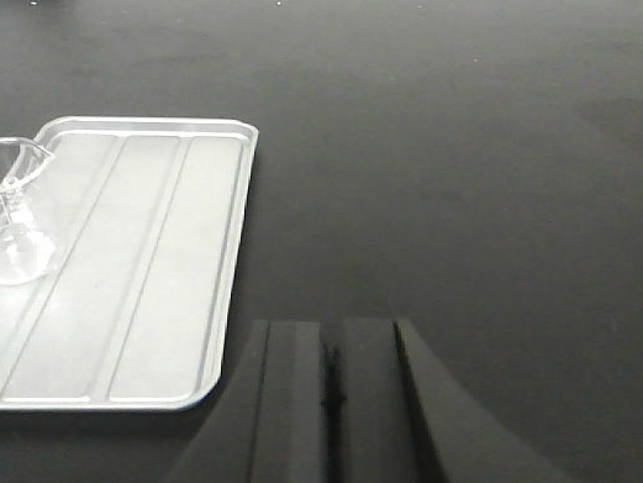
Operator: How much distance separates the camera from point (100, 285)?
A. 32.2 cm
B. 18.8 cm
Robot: A. 32.2 cm
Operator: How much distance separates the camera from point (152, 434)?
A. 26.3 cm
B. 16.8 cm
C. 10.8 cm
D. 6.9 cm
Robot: A. 26.3 cm
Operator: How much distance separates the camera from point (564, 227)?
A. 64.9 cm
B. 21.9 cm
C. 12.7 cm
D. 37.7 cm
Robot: D. 37.7 cm
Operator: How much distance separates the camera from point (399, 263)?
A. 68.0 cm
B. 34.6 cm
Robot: B. 34.6 cm
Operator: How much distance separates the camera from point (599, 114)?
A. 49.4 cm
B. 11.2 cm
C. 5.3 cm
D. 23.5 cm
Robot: A. 49.4 cm
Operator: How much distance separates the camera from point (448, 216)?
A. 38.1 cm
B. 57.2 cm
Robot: A. 38.1 cm
